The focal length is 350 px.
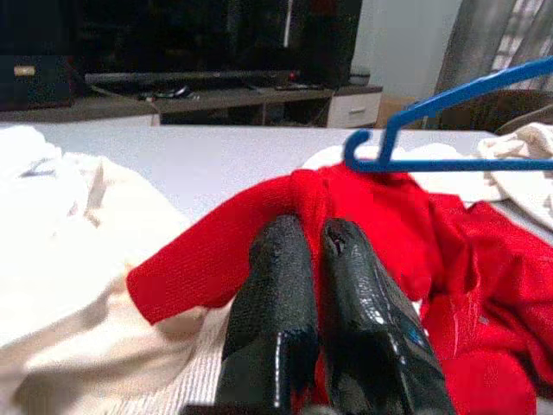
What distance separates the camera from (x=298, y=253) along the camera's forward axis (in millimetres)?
74

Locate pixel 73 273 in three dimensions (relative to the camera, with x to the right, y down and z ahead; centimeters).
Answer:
(-8.3, 2.6, 14.0)

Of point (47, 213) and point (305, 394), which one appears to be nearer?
point (305, 394)

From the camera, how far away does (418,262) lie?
191 mm

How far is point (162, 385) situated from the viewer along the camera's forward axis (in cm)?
14.8

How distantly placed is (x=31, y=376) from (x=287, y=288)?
10.8 cm

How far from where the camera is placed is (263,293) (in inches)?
2.54

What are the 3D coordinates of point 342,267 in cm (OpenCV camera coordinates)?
(1.3, 1.2, 7.2)

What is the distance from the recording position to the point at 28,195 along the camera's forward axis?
0.586 feet

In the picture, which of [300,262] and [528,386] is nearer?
[300,262]

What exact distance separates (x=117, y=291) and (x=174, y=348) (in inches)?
1.33

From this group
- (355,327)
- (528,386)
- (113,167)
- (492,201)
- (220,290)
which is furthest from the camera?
(492,201)

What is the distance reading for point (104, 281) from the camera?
14.5 cm

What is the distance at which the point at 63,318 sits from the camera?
0.408 ft

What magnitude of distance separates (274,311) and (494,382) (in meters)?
0.153

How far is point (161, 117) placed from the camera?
127.1 centimetres

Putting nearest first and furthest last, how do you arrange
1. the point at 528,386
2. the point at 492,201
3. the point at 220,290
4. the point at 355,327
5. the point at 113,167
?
the point at 355,327 < the point at 220,290 < the point at 528,386 < the point at 113,167 < the point at 492,201

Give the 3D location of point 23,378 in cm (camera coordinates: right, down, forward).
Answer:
(-8.3, 5.5, 11.4)

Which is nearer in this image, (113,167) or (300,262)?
(300,262)

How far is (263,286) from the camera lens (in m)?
0.066

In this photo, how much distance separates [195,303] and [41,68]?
1.181m

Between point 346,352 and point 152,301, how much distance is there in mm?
88

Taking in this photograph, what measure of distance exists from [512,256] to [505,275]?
1.1cm
